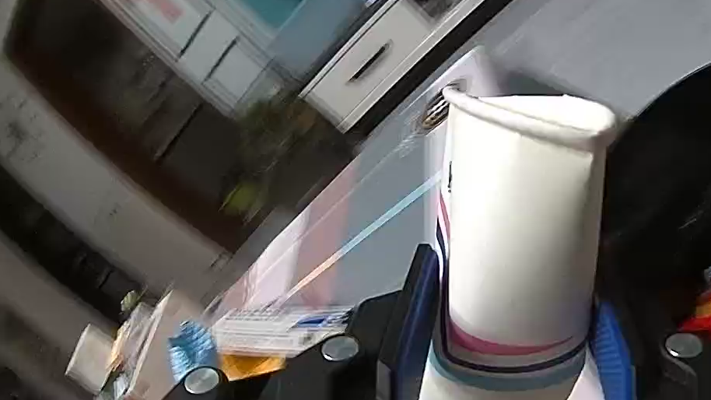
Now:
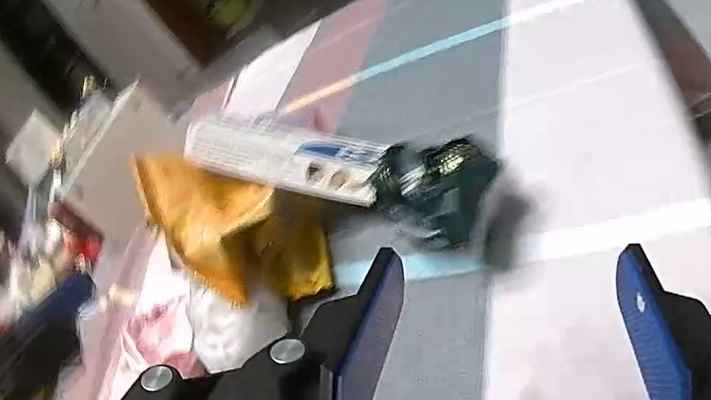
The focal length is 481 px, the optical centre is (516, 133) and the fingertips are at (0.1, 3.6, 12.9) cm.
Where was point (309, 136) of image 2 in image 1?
[306, 312]
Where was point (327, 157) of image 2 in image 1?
[316, 326]
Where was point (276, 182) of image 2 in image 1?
[284, 352]
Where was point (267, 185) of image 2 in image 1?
[277, 357]
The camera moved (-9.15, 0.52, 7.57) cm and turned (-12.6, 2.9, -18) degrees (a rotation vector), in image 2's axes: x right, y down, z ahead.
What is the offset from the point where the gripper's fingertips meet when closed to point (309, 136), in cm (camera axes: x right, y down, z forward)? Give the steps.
Same point in image 1: (306, 312)
Lens distortion: too large to triangulate
Depth by eye: about 29.3 cm
Right of the camera: about -13.5 cm
Down from the camera: about 0.2 cm
From the fingertips = (right, down, depth) - fingertips = (-13.5, 0.2, 29.3) - (0.1, 3.6, 12.9) = (-13.6, -3.4, 16.4) cm
If I closed now, would that point be between the fingertips? no
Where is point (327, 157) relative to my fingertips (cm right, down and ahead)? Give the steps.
Same point in image 1: (316, 326)
Lens distortion: too large to triangulate
Depth by eye: about 27.8 cm
Right of the camera: about -11.6 cm
Down from the camera: about 1.5 cm
From the fingertips = (right, down, depth) - fingertips = (-11.6, 1.5, 27.8) - (0.1, 3.6, 12.9) = (-11.7, -2.1, 14.9) cm
If I closed now, would that point be between the fingertips? no
